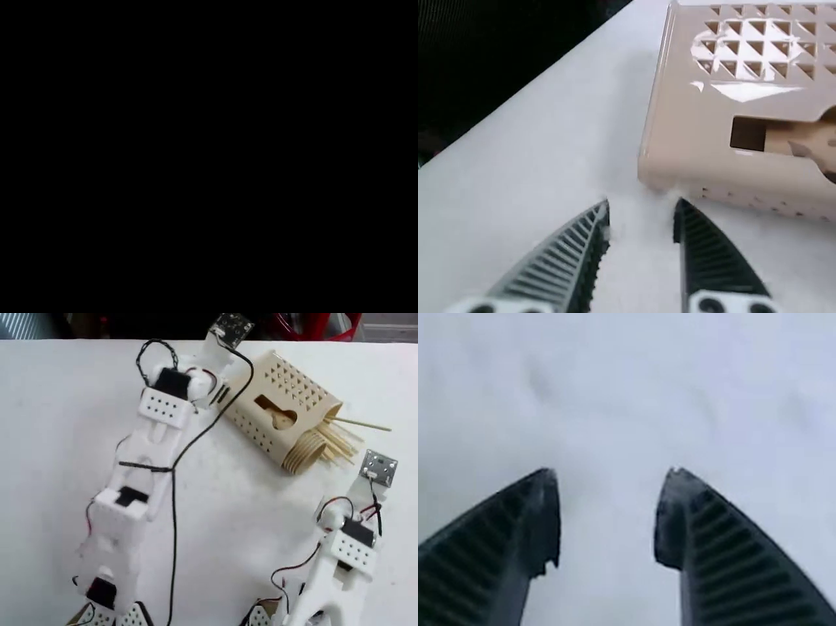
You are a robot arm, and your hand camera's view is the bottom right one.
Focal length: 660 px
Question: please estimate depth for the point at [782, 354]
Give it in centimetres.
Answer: 17.7 cm

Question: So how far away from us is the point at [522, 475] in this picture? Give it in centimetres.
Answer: 17.4 cm

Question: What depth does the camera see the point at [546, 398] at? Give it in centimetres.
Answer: 17.4 cm

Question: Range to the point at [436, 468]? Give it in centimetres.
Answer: 17.3 cm

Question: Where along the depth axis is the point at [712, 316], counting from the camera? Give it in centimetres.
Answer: 17.6 cm

